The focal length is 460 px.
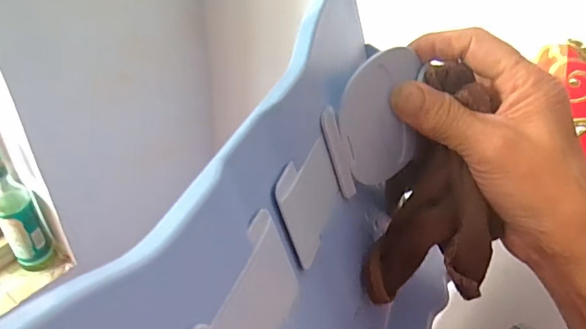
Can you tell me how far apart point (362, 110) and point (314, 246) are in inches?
2.86

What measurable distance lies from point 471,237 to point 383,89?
88mm

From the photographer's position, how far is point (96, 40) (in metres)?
0.57

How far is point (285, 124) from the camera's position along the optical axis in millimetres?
190

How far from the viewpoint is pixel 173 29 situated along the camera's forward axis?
2.171 feet

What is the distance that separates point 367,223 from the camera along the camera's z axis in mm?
274

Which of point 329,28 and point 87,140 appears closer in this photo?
point 329,28

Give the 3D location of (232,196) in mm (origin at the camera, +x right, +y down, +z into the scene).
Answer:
(-20, 11, 151)

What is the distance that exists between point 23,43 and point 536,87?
0.52m

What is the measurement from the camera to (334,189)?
22.8 centimetres

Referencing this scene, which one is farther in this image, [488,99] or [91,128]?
[91,128]

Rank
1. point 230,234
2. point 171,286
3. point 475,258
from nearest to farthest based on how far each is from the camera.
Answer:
point 171,286
point 230,234
point 475,258

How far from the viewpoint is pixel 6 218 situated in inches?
25.09

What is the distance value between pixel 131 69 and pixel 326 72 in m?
0.46

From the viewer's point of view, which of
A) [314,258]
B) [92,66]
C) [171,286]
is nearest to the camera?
[171,286]

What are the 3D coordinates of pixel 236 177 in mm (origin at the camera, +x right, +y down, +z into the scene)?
(-19, 4, 154)

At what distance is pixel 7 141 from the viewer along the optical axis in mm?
622

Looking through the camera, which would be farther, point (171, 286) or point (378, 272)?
point (378, 272)

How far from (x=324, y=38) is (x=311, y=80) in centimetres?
2.8

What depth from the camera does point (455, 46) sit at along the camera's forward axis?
0.24 metres

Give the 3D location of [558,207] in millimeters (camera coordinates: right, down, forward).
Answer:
(121, 20, 210)

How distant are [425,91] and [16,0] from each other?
1.536 ft

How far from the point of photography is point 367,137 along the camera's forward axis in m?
0.24
